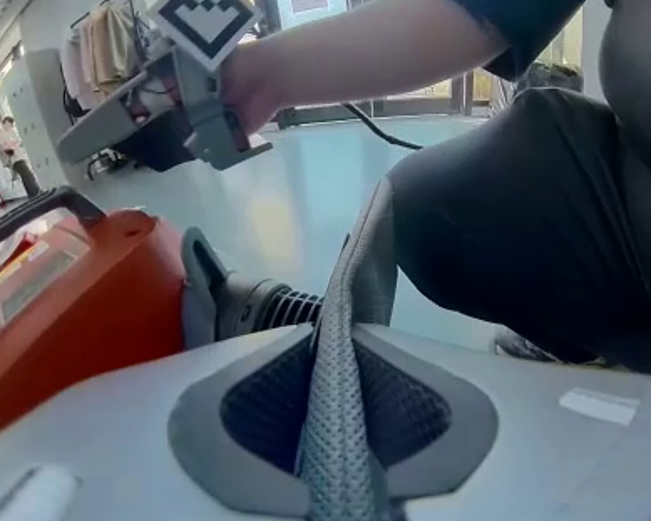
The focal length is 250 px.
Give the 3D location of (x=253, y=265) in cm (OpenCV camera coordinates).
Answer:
(-23.3, 2.0, 81.5)

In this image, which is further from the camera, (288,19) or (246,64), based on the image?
(288,19)

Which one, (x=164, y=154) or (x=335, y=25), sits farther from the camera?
(x=164, y=154)

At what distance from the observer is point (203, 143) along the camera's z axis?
0.19 metres

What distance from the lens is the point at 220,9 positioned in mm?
115

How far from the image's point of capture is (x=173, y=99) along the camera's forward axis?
5.77 inches

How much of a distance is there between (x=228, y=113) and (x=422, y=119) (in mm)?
2041

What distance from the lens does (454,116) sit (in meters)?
1.74

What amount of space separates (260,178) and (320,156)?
0.40 meters

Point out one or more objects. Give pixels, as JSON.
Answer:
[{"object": "inlet", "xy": [243, 302]}, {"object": "vacuum", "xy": [62, 305]}]

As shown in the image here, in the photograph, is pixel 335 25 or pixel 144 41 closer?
pixel 335 25

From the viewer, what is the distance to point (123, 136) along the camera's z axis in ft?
0.48

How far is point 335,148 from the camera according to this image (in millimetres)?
1502

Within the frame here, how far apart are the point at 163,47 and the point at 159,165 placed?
11.5 centimetres

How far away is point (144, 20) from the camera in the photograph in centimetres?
113.8

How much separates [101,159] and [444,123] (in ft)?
10.63

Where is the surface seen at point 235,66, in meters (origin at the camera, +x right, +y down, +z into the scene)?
(-0.073, -0.149, 0.154)

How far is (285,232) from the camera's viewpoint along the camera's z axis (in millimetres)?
928
